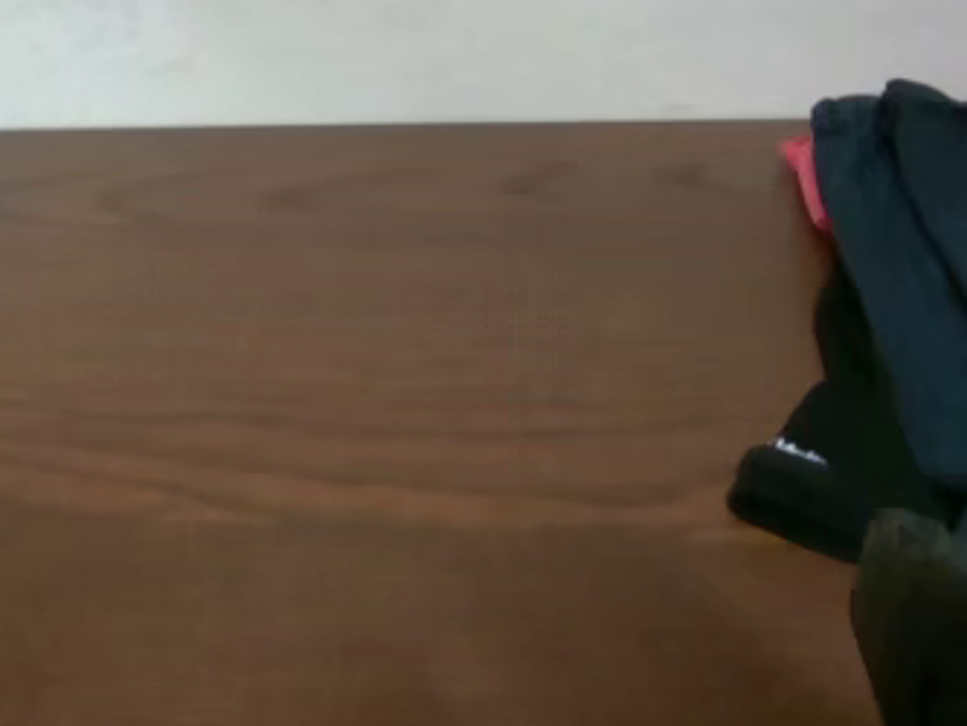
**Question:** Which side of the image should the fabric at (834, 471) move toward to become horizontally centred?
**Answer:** left

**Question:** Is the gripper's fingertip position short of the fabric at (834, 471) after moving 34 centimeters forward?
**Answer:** no

